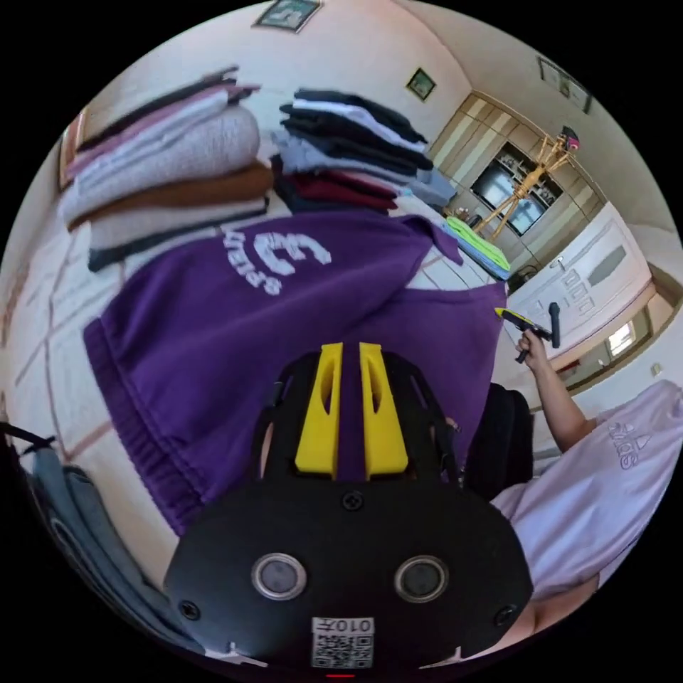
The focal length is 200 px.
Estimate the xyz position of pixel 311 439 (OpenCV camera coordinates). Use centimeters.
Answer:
(-1.2, 3.4, 7.0)

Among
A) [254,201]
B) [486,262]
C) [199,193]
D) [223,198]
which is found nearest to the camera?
[199,193]

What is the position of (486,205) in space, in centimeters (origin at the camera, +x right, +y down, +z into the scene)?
(293.6, -290.7, 277.6)

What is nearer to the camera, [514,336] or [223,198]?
[223,198]

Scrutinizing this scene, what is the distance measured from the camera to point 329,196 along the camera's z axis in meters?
0.451

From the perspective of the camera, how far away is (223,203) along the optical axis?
28.6 centimetres

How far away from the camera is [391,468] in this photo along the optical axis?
61mm

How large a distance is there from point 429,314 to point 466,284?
1.295 feet

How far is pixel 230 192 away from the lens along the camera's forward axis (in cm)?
27.8

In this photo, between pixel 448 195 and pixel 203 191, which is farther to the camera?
pixel 448 195

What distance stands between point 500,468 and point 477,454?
9.0 cm

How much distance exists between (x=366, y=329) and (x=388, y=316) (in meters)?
0.061

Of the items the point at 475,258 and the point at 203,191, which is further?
the point at 475,258

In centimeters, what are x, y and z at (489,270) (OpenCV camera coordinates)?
(77.1, -40.6, 83.2)

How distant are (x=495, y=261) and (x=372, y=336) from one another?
976 millimetres

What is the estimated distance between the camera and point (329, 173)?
379 mm

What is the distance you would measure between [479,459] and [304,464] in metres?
0.519

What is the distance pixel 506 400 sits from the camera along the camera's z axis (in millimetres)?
469

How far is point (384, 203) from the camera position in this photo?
56.6cm

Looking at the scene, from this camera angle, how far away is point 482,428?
0.426 meters

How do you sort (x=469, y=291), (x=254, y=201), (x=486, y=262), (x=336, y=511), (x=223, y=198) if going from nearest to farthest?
(x=336, y=511)
(x=223, y=198)
(x=254, y=201)
(x=469, y=291)
(x=486, y=262)

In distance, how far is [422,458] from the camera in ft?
0.205
